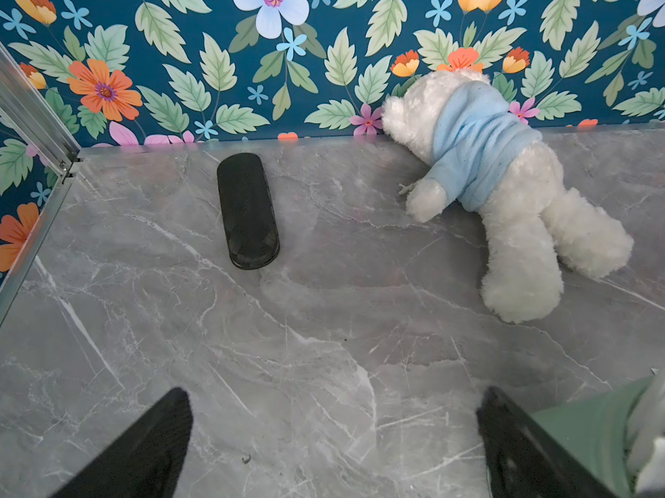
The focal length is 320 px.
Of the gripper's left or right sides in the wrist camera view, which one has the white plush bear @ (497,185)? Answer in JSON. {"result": "right"}
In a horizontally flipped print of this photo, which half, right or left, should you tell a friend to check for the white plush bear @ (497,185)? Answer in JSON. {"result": "left"}
